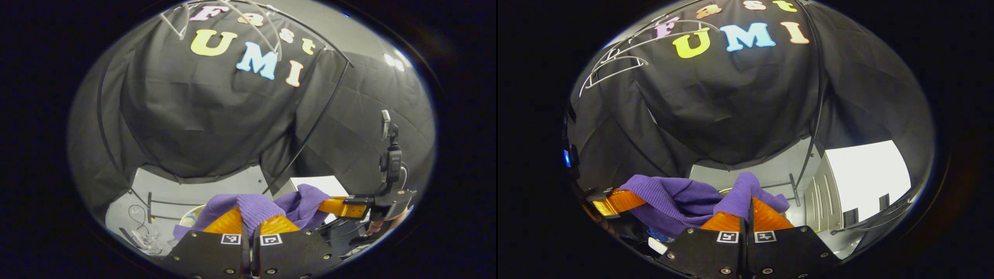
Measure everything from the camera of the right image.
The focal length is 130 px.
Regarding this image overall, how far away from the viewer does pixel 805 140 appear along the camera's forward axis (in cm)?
124.7

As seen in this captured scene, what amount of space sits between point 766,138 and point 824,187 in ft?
2.307

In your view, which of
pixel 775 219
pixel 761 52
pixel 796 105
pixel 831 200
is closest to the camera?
pixel 775 219

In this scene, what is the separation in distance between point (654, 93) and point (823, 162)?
129.3 centimetres

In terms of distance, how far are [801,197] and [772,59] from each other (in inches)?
48.37

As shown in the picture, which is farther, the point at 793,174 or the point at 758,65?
the point at 793,174

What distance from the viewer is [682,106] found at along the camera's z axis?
83.6 cm

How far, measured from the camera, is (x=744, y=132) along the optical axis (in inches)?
39.32

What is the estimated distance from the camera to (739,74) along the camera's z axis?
0.719 m

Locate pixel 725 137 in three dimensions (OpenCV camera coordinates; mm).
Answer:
(-176, -40, 1021)

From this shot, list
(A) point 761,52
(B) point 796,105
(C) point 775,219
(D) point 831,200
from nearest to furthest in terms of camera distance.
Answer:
(C) point 775,219 < (D) point 831,200 < (A) point 761,52 < (B) point 796,105

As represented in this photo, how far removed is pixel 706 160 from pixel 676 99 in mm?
712

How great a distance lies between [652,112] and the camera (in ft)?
2.766

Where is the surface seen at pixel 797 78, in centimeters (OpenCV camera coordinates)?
(37.8, -54.5, 75.9)

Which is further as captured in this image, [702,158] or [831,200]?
[702,158]

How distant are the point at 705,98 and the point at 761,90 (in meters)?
0.407

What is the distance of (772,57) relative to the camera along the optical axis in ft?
2.135

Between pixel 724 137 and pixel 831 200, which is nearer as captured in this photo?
pixel 831 200

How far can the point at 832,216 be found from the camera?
0.299 metres

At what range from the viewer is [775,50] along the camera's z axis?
0.609 metres

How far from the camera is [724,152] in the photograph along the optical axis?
1.124 m

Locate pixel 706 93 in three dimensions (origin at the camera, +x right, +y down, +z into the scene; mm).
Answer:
(-294, -404, 804)

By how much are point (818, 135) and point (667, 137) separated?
1485 mm
